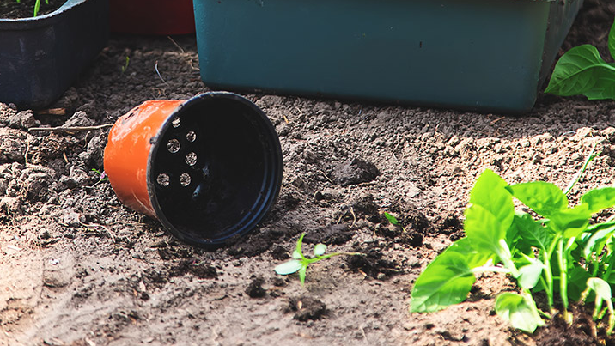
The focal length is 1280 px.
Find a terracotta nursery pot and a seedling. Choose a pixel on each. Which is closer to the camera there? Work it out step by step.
Terracotta nursery pot: at (197, 166), depth ≈ 76.7 cm
Seedling: at (571, 253), depth ≈ 67.6 cm
Depths: 67.6 < 76.7
Closer to the camera: seedling
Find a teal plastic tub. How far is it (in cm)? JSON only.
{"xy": [385, 4], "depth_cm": 81.5}
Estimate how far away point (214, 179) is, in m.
0.768
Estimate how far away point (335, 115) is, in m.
0.847
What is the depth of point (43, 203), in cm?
76.3
